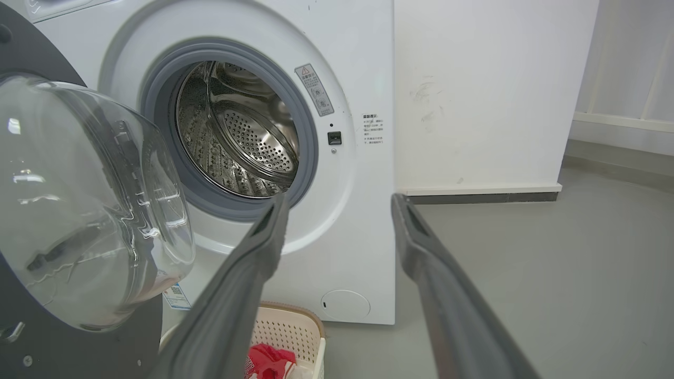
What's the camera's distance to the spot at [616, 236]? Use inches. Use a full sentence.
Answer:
The distance between the lens and the spot at [616, 236] is 31.8 inches.
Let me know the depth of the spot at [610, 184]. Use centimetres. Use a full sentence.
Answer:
The z-distance from the camera to the spot at [610, 184] is 108.0 centimetres.
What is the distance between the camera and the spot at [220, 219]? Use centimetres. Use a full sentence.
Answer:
The range from the camera to the spot at [220, 219] is 55.8 centimetres.
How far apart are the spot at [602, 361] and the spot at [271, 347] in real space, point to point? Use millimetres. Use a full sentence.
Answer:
distance from the spot at [602, 361] to the spot at [271, 347] is roughly 713 millimetres
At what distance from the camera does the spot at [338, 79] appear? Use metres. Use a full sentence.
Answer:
In this image, the depth of the spot at [338, 79] is roughly 0.379 metres.
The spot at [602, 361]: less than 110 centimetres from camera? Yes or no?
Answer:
Yes
